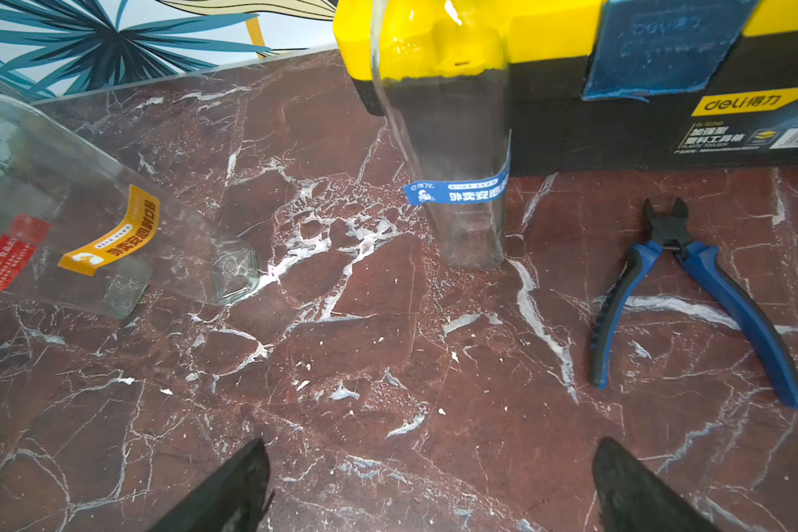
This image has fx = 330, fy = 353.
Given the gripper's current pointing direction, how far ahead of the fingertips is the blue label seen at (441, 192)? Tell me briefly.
11.6 centimetres along the approach axis.
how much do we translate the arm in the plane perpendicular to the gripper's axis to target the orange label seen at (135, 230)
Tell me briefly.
20.0 centimetres left and 1.2 centimetres up.
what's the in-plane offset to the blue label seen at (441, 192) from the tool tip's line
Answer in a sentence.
Move the gripper 0.6 centimetres right and 4.3 centimetres up.
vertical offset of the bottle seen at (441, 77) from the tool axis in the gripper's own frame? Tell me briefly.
9.3 centimetres up relative to the gripper axis.
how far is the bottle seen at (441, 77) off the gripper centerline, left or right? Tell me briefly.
Probably 0.4 centimetres right.
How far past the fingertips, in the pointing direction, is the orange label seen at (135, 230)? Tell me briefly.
14.3 centimetres or so.
